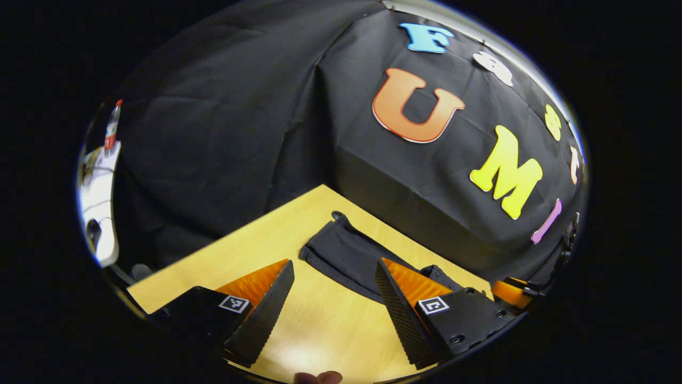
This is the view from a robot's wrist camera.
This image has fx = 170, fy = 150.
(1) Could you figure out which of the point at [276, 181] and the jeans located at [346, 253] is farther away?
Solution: the point at [276, 181]
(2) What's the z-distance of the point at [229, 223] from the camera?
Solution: about 71 cm
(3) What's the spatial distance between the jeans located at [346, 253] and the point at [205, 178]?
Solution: about 61 cm
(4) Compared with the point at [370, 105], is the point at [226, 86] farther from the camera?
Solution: nope
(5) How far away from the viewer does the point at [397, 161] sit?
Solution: about 56 cm
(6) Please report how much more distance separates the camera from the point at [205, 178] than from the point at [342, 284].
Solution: about 18 cm
